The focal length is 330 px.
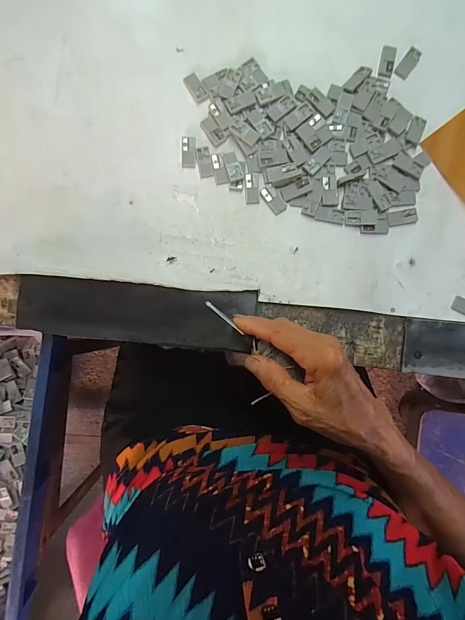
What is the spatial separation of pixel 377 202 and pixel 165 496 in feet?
1.053

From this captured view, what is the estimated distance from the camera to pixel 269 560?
22.1cm

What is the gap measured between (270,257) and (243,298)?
49 mm

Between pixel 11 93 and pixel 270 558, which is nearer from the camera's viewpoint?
pixel 270 558

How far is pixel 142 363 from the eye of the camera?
411 mm

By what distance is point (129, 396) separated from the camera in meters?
0.413

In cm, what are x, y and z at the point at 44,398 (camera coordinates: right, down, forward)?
(-23.3, 11.0, 40.4)

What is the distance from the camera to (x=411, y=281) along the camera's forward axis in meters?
0.311

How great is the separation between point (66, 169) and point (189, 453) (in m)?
0.300

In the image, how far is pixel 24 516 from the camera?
15.47 inches

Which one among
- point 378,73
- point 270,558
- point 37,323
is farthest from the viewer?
point 378,73

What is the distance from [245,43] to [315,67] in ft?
0.242

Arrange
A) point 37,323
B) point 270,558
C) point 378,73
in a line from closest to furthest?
point 270,558 < point 37,323 < point 378,73

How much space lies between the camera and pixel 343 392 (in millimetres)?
221

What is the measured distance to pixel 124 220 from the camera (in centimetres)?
30.8

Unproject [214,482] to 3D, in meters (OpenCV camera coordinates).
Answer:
(-0.015, 0.145, 0.272)

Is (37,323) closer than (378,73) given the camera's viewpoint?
Yes

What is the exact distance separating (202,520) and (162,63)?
1.338ft

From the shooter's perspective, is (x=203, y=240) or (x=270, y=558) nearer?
(x=270, y=558)

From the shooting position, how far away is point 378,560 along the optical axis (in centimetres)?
22.4

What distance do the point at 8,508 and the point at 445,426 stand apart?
945 millimetres

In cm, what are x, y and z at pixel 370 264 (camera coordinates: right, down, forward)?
(13.1, -4.3, 30.8)

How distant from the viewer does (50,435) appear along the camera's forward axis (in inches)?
17.34
